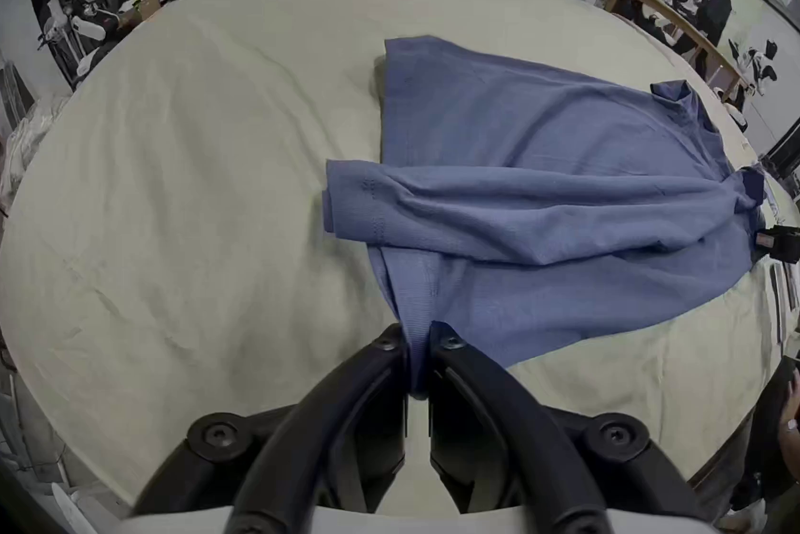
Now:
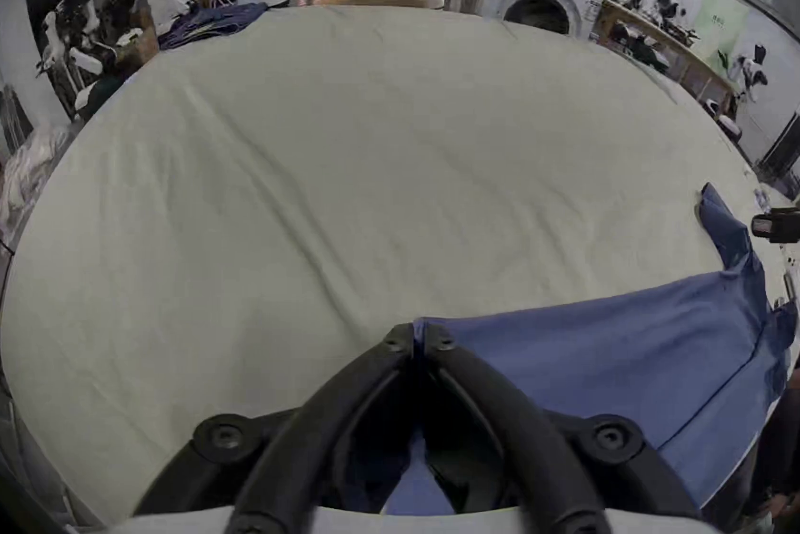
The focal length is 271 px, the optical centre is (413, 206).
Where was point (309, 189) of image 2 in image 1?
[305, 78]
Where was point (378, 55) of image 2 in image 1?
out of view
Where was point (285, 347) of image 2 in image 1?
[264, 193]
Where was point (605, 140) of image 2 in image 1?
[592, 72]
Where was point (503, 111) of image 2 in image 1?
[491, 36]
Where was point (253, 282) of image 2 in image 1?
[244, 145]
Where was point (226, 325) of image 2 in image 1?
[213, 181]
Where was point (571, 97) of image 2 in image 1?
[561, 37]
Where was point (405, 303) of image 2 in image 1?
[382, 157]
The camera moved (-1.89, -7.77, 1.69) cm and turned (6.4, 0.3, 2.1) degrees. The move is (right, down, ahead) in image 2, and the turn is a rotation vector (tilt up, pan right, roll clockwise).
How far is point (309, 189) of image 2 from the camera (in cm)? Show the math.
In image 1: (305, 78)
Lens distortion: too large to triangulate
Depth ≈ 22.3 cm
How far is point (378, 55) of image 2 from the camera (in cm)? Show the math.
In image 1: out of view, so can't triangulate
Depth ≈ 39.9 cm
